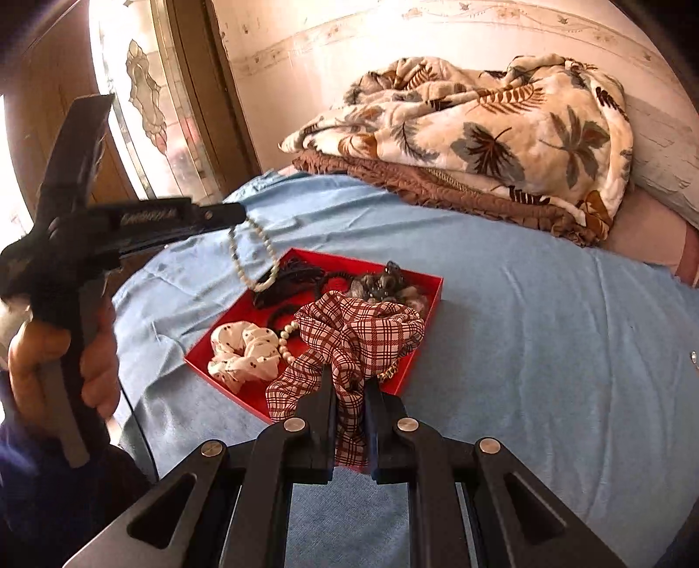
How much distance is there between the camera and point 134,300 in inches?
17.16

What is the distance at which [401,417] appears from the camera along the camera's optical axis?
3.45 inches

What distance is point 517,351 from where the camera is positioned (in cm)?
25.2

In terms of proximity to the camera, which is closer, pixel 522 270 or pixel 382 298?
pixel 382 298

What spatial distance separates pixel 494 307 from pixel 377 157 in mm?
397

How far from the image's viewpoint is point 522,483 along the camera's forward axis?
50 millimetres

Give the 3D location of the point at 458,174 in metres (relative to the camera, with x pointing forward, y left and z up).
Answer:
(0.441, -0.216, 0.242)

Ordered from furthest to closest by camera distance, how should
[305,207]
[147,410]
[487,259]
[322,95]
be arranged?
[322,95], [305,207], [487,259], [147,410]

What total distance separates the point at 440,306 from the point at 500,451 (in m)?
0.268

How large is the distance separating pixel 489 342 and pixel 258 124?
4.051 feet

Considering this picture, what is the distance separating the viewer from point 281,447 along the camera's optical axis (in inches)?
2.62

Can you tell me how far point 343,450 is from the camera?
99mm

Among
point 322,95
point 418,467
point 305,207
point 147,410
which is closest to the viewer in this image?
point 418,467

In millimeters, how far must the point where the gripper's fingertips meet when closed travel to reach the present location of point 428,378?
156

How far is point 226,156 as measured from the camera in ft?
3.204

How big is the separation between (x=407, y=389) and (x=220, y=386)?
0.187m

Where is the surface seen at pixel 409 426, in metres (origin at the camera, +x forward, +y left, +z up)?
(0.081, -0.022, -0.042)

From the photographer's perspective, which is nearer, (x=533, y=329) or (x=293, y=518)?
(x=293, y=518)

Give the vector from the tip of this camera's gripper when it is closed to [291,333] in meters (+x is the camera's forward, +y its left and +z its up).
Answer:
(0.180, 0.064, -0.001)

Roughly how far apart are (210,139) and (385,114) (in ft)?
2.636

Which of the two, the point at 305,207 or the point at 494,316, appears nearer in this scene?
the point at 494,316

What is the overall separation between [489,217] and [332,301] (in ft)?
1.504

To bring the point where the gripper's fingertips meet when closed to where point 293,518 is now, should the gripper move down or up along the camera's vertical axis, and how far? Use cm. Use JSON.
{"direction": "down", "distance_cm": 14.6}

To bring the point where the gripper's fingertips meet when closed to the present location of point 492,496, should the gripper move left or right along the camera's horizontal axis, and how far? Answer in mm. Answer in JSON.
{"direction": "right", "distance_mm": 37}

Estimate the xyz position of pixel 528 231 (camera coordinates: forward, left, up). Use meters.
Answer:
(0.407, -0.345, 0.131)

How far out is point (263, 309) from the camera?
35.0 cm

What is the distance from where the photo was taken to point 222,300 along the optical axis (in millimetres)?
391
